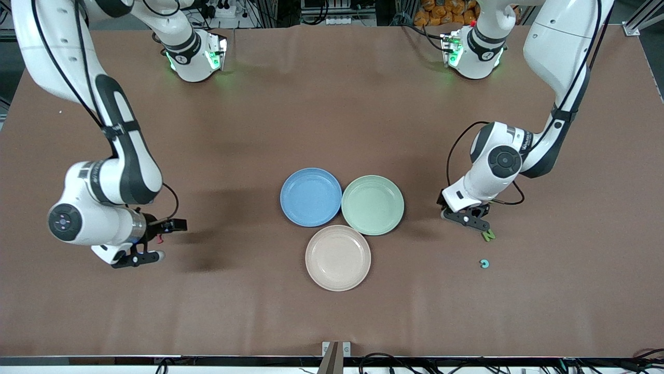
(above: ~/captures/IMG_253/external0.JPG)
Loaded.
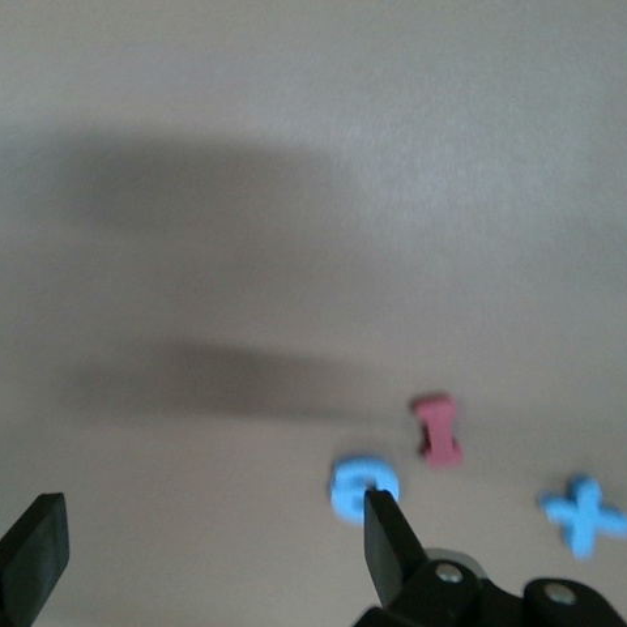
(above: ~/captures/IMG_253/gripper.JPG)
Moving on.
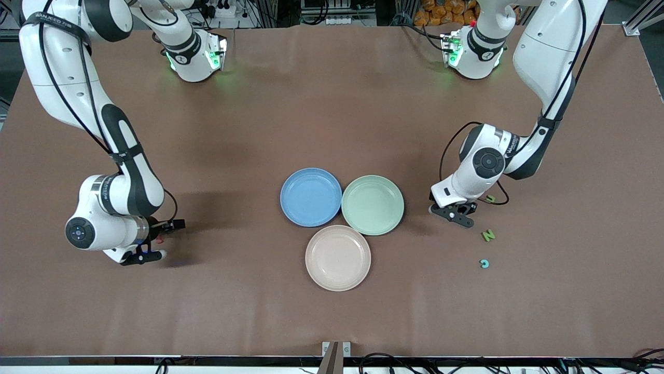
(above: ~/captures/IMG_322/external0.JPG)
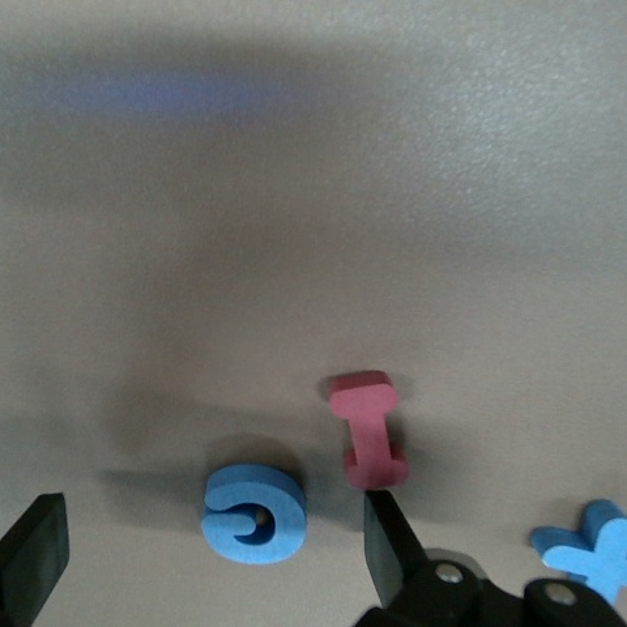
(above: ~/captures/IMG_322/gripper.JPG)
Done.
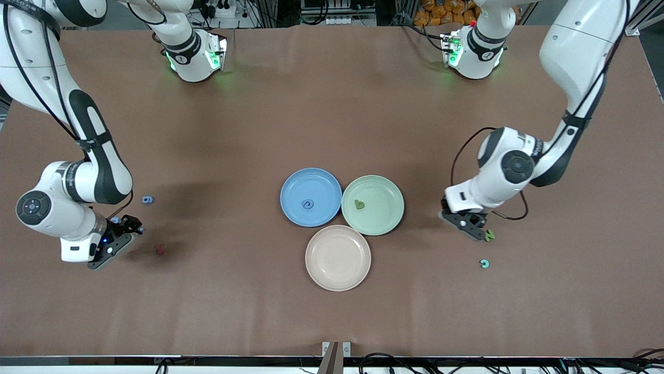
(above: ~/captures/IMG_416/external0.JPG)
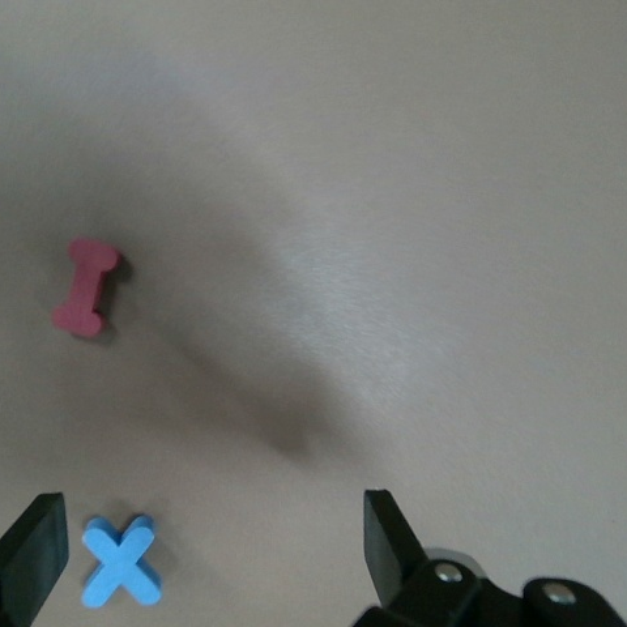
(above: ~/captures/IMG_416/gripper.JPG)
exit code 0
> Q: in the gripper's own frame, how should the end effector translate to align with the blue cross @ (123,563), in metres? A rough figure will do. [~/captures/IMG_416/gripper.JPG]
Before approaching the blue cross @ (123,563), the arm must first move 0.04 metres to the left and 0.03 metres down.
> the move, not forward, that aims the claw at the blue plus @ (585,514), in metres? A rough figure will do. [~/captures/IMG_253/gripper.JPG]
For a straight-on approach to the blue plus @ (585,514), shift the end effector 0.17 metres to the right and 0.04 metres down.
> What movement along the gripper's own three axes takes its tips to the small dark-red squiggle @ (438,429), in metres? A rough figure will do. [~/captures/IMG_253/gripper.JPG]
Measured from the fingertips in the gripper frame, the small dark-red squiggle @ (438,429) lies 0.10 metres to the right, 0.00 metres up and 0.06 metres forward.
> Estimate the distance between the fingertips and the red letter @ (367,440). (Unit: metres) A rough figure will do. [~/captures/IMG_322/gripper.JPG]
The gap from the gripper tips to the red letter @ (367,440) is around 0.06 metres.
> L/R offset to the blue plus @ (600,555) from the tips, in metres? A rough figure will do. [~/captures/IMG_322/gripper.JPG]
Relative to the jaws, the side-to-side position of the blue plus @ (600,555) is 0.11 metres to the right.
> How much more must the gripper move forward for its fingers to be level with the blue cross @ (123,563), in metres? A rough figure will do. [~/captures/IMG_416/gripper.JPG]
Counting only the direction the gripper points, the blue cross @ (123,563) is ahead of the jaw tips by 0.02 metres.
